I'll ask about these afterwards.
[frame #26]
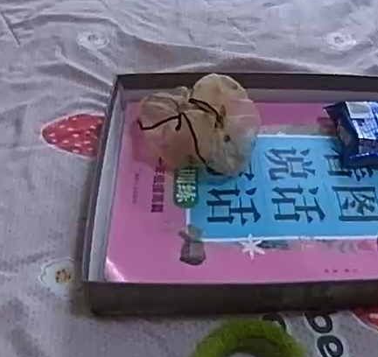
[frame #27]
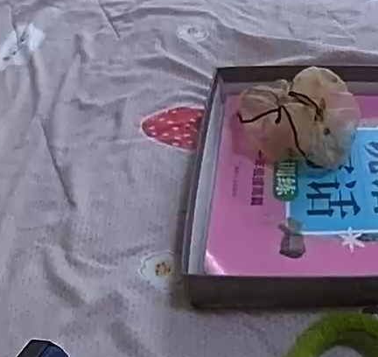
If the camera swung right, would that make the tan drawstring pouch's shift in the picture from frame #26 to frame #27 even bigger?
no
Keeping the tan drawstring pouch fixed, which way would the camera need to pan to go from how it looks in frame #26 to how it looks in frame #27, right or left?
left
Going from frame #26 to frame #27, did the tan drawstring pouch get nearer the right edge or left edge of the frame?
right edge
